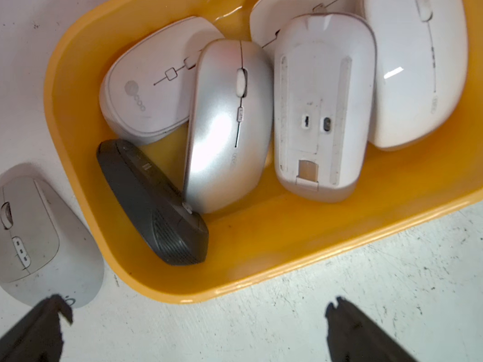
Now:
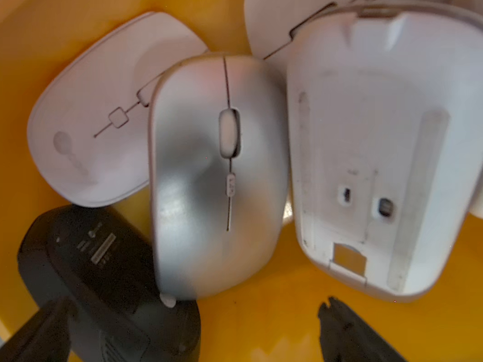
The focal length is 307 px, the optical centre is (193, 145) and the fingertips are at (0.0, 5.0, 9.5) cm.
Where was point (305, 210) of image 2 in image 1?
[282, 139]
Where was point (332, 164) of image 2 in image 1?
[298, 101]
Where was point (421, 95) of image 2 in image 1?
[339, 51]
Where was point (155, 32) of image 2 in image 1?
[197, 26]
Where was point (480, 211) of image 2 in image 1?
[375, 141]
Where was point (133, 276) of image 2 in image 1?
[169, 184]
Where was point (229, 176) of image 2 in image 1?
[240, 108]
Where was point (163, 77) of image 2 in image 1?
[203, 49]
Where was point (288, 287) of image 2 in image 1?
[266, 211]
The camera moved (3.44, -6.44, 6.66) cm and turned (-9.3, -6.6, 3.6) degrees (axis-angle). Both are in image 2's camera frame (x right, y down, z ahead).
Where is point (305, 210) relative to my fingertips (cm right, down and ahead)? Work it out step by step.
Match in image 1: (282, 139)
Lens distortion: small
With the camera's turn undone = (282, 139) rotated by (9.3, 6.6, -3.6) degrees = (322, 80)
Parallax in y = 80 - 210 = -130 px
Pixels from centre = 80 - 145 = -65 px
Depth = (focal length · move down - pixels from centre · move ahead) / parallax = (307 · (-6.44) - (-65) · 6.66) / (-130) = (-1977.08 - (-432.9)) / (-130) = -1544.18 / (-130) = 11.9 cm
Right of the camera = (x - centre x) · depth / focal length = (305 - 193) · 11.9 / 307 = 4.3 cm
Down from the camera = (y - centre y) · depth / focal length = (210 - 145) · 11.9 / 307 = 2.5 cm
Offset = (right, down, depth) - fingertips = (4.3, 2.5, 11.9) - (0.0, 5.0, 9.5) = (4.3, -2.5, 2.4) cm
Would the fingertips close on that exact spot? no
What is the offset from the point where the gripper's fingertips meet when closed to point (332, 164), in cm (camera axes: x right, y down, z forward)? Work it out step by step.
Match in image 1: (298, 101)
Lens distortion: small
With the camera's turn undone = (298, 101) rotated by (9.3, 6.6, -3.6) degrees = (340, 36)
Parallax in y = 36 - 164 = -128 px
Pixels from centre = 36 - 145 = -109 px
Depth = (focal length · move down - pixels from centre · move ahead) / parallax = (307 · (-6.44) - (-109) · 6.66) / (-128) = (-1977.08 - (-725.94)) / (-128) = -1251.14 / (-128) = 9.8 cm
Right of the camera = (x - centre x) · depth / focal length = (332 - 193) · 9.8 / 307 = 4.4 cm
Down from the camera = (y - centre y) · depth / focal length = (164 - 145) · 9.8 / 307 = 0.6 cm
Offset = (right, down, depth) - fingertips = (4.4, 0.6, 9.8) - (0.0, 5.0, 9.5) = (4.4, -4.4, 0.3) cm
Would the fingertips close on that exact spot? no
